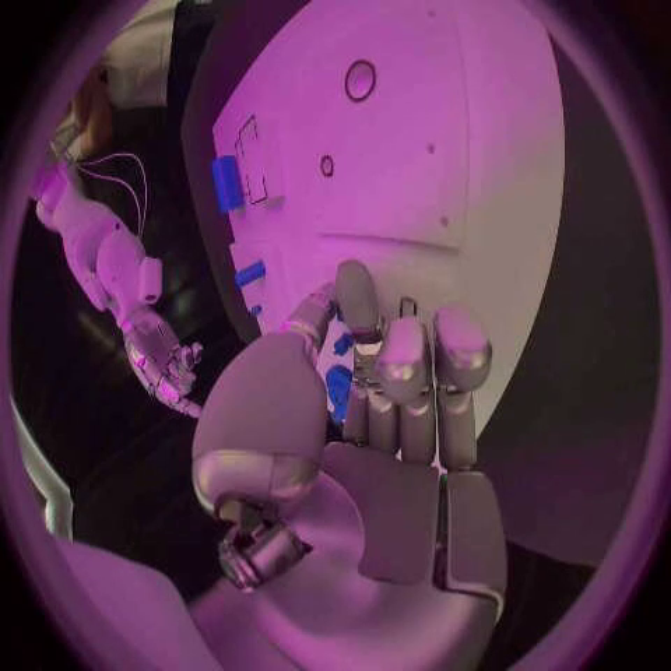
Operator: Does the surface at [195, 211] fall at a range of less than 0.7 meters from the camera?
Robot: yes
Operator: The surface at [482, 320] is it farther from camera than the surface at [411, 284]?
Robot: no
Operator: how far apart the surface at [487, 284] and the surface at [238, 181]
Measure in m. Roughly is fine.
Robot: ~0.28 meters
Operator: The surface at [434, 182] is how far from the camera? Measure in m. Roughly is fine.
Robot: ~0.08 meters
